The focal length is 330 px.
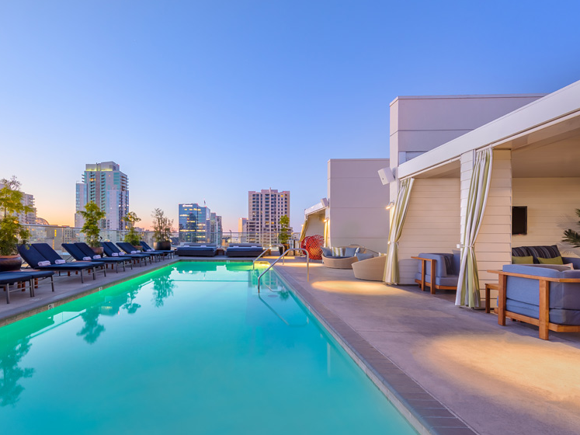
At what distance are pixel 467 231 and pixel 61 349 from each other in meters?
5.24

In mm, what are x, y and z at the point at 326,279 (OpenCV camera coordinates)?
(771, 1401, 7510)

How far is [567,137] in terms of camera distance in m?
4.81

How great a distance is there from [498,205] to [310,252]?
320 inches

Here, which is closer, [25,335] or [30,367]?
[30,367]

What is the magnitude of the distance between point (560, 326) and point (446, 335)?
104cm

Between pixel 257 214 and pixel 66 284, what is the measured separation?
64612mm

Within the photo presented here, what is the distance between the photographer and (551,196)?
28.2ft

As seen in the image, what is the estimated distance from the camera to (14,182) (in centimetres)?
601

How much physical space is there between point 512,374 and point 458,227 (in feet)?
16.7

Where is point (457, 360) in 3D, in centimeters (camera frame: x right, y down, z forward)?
(128, 112, 271)

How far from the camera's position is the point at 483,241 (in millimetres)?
5103

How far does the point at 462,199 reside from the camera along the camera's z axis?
17.2ft

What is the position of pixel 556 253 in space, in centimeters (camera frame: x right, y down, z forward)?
(544, 76, 753)

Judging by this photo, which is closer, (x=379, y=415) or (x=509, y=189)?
(x=379, y=415)

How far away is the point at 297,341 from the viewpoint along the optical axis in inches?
141

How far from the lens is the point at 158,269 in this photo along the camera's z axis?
936 centimetres

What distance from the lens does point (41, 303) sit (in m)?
4.13

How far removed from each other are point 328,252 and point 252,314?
6386 mm

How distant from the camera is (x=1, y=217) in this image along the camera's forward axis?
5.63 m

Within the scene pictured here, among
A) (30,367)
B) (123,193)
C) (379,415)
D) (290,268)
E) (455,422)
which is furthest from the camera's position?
(123,193)

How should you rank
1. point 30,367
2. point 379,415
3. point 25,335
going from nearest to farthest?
point 379,415
point 30,367
point 25,335

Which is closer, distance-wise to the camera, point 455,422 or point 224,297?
point 455,422
